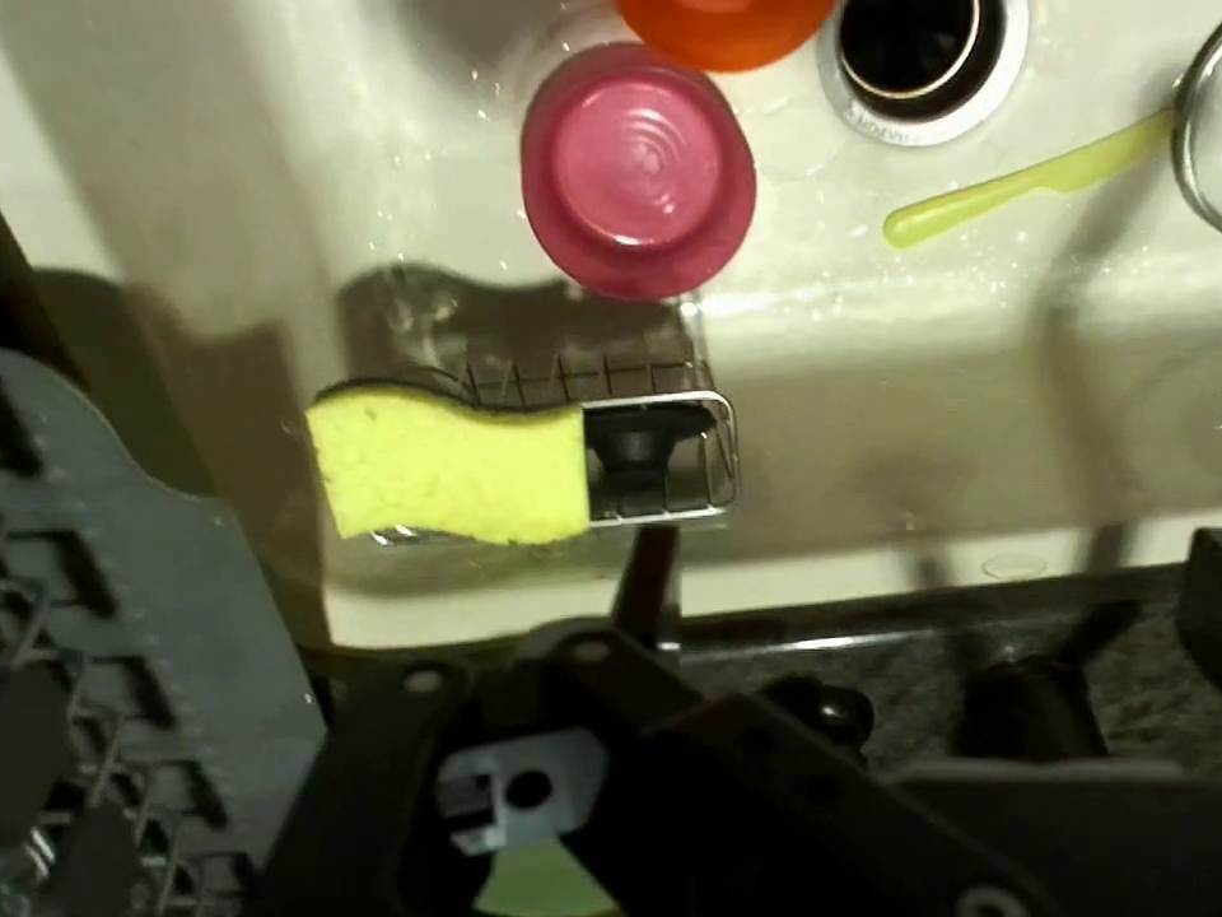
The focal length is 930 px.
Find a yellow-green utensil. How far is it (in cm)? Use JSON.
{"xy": [1010, 191], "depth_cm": 52.7}
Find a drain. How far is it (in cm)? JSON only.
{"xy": [1002, 74], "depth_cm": 49.7}
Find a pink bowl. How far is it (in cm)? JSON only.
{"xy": [639, 171], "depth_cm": 49.5}
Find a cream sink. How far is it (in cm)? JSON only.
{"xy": [843, 585], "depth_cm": 43.8}
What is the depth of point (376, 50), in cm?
46.0
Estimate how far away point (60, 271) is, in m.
0.331
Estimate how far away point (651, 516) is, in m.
0.453
